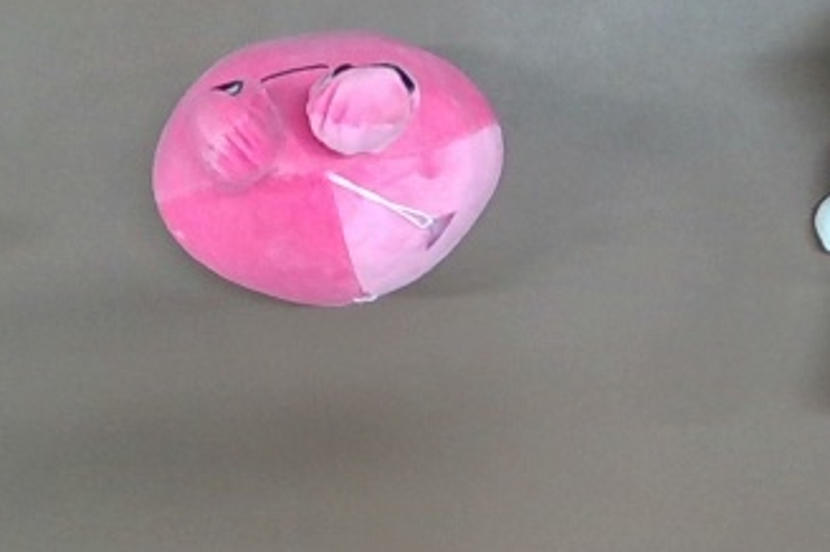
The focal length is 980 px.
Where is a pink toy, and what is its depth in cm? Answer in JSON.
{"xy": [327, 163], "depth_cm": 46.9}
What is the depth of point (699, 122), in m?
0.613
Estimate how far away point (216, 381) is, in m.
0.644
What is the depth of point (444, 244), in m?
0.535
